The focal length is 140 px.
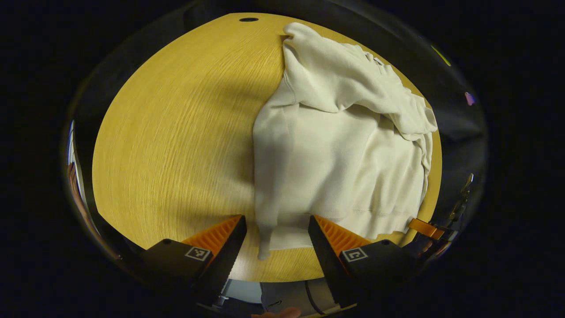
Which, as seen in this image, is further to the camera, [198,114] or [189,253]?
[198,114]

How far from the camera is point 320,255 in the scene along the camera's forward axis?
99mm

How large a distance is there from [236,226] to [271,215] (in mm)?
39

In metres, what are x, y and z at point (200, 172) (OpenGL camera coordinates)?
(-0.083, -0.012, -0.128)

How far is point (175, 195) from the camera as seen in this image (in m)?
0.120

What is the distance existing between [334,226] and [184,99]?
221 mm

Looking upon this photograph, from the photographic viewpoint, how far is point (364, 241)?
83mm

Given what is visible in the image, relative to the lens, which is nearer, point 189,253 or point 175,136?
point 189,253

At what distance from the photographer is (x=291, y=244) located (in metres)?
0.147

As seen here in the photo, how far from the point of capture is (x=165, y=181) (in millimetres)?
117

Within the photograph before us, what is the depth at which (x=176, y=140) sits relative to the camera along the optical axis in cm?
12.0

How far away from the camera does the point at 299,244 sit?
0.149 metres

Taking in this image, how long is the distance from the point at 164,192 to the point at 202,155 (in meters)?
0.071

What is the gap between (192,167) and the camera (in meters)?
0.125

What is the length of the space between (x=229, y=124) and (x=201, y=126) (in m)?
0.031

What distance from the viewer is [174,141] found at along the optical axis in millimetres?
119

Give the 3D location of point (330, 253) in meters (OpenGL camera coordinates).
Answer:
(0.038, -0.080, -0.082)

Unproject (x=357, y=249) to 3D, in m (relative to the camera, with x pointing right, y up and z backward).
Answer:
(0.052, -0.068, -0.069)

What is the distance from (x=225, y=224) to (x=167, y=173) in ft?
0.291

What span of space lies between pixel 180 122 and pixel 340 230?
0.204m
